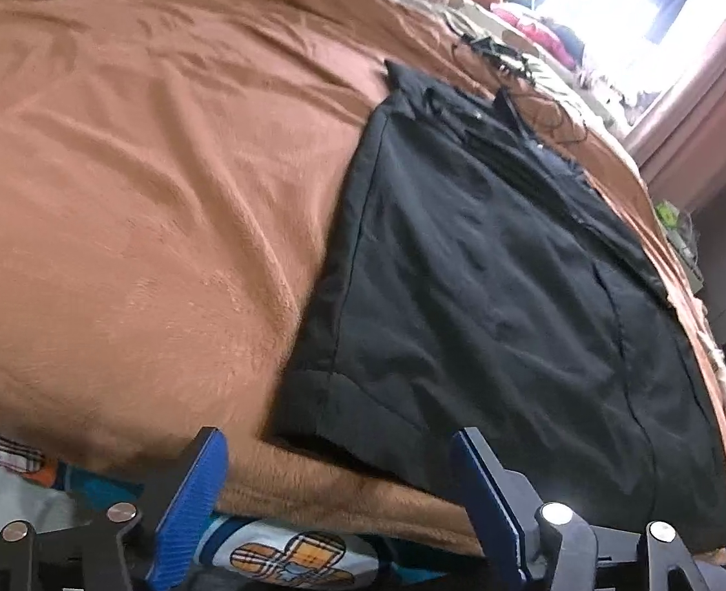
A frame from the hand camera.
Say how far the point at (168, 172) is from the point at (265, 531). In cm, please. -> Roughly 16.9 cm
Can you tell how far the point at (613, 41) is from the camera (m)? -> Roughly 1.658 m
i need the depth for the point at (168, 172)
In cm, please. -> Roughly 17.6 cm
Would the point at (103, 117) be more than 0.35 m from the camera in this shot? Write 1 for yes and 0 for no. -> 0
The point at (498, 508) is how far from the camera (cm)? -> Roughly 7.5 cm
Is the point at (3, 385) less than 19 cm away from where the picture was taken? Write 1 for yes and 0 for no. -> 1
